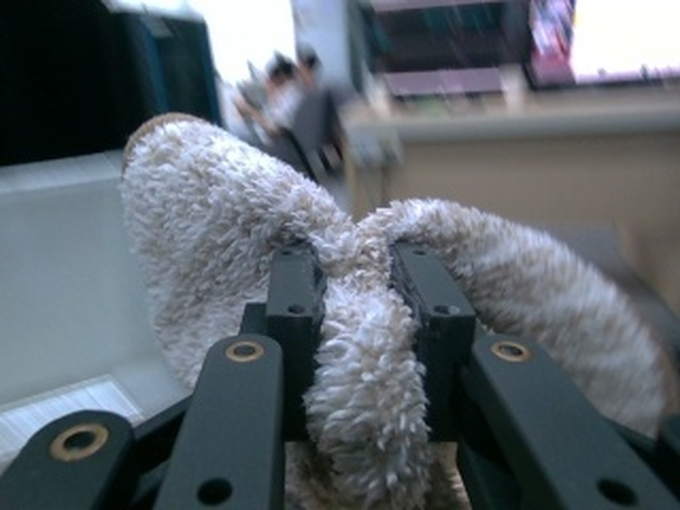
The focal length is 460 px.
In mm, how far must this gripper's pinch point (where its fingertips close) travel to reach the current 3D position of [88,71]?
1505

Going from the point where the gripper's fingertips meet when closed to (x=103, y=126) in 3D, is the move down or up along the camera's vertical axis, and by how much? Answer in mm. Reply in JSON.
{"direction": "up", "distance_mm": 401}

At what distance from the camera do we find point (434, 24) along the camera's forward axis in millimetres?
1791

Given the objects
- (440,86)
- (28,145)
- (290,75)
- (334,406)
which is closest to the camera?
(334,406)

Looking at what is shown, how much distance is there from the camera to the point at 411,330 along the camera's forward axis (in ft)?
0.29

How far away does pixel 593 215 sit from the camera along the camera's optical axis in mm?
1600

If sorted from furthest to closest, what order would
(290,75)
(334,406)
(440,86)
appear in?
(290,75) → (440,86) → (334,406)

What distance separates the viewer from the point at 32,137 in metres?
1.29

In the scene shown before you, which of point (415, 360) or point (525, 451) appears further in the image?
point (415, 360)

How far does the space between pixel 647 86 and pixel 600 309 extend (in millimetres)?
1963

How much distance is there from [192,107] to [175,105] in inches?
4.99

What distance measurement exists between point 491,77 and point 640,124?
0.54 m

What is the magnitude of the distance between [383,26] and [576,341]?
193.4 centimetres

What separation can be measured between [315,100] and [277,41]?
0.78m

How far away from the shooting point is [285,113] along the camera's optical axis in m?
3.37

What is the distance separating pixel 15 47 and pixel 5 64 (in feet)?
0.18

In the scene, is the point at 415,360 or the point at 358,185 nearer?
the point at 415,360

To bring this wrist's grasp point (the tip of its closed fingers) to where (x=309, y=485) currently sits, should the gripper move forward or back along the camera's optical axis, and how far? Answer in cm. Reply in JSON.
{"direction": "back", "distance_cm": 2.6}

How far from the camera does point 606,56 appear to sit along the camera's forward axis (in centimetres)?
169.5

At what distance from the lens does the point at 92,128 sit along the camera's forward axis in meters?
1.36

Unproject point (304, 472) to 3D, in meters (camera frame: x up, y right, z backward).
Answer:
(-0.041, -0.007, -0.086)

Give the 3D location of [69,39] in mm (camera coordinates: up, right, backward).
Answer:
(611, -767, -1255)

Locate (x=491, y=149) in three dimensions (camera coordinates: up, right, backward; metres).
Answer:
(0.352, 0.505, -1.572)

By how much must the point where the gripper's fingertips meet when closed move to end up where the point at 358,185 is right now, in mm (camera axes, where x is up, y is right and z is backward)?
(259, 61, -1585)

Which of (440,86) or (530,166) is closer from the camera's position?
(530,166)

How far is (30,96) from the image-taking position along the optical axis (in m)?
1.26

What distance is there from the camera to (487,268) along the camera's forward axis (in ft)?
0.43
